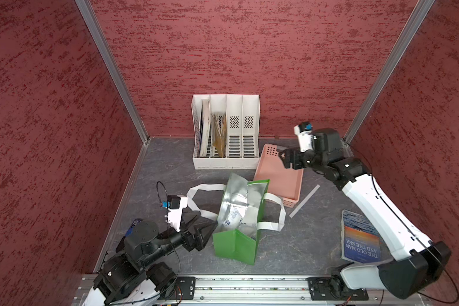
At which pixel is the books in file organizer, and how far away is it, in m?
(209, 123), 0.956 m
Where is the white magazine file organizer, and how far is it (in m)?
(227, 136), 1.221 m
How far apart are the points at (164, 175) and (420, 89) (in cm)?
114.5
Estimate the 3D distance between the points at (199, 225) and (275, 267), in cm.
42.1
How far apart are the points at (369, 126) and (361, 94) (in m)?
0.167
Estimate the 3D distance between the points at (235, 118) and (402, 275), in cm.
93.1
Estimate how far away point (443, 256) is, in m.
0.399
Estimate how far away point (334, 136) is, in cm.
55.4
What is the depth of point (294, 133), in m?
0.697
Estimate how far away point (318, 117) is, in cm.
116.1
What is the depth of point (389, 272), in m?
0.444
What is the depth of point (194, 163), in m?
1.055
